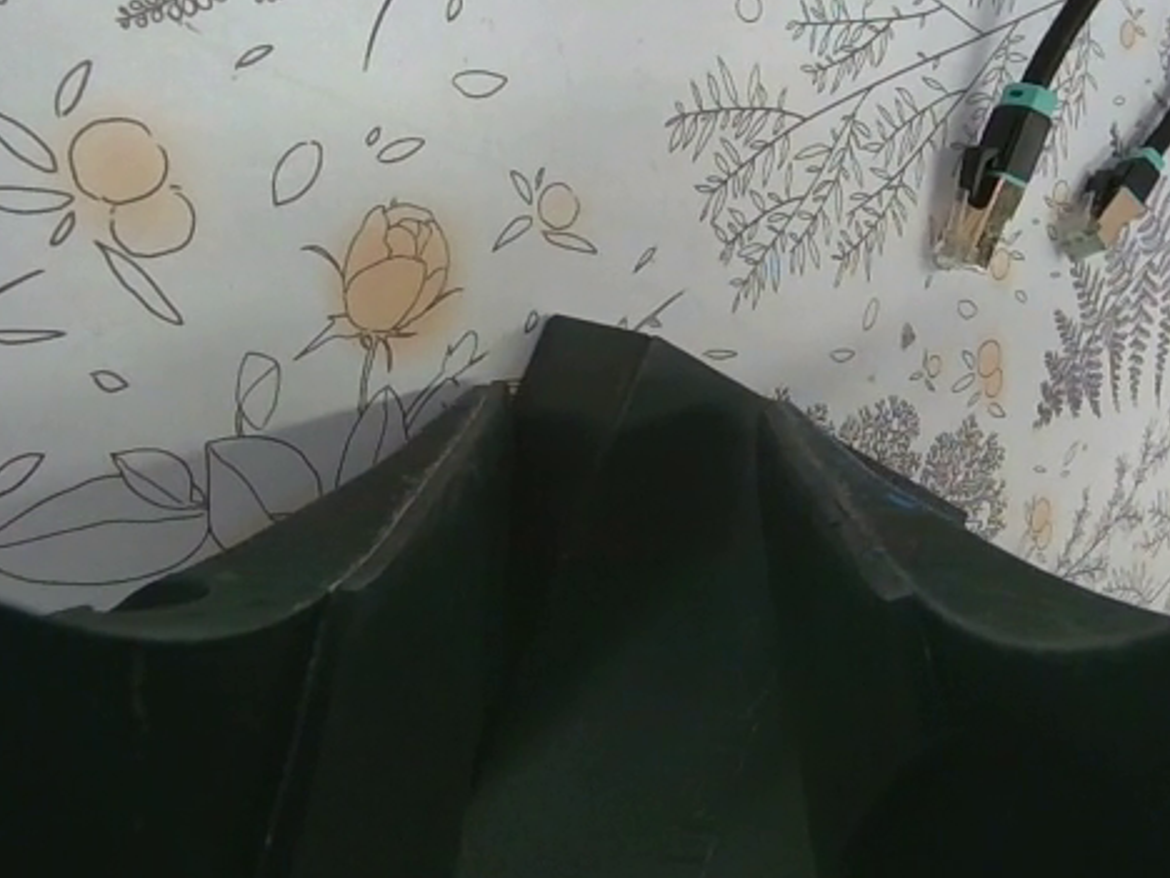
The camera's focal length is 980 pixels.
The teal-banded plug at (998,166) — how long is it?
1.7 inches
Determine the physical width of the teal-banded plug at (998,166).
0.6 inches
Estimate how far from the lens the teal-banded plug at (998,166) is.
8.4 inches
